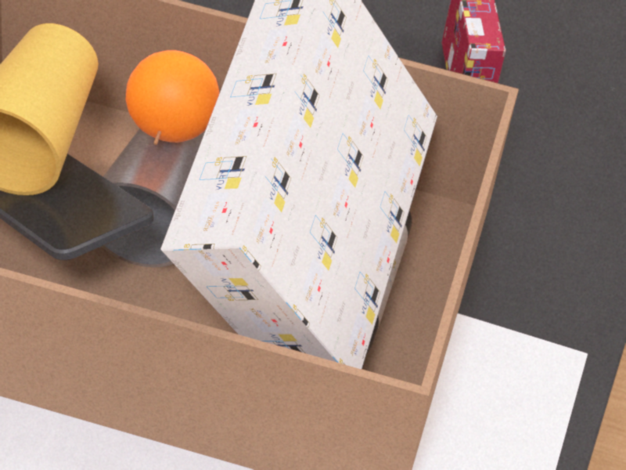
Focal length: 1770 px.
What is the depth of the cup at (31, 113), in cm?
123.1
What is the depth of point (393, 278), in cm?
124.4
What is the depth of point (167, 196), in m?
1.218
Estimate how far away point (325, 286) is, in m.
1.107
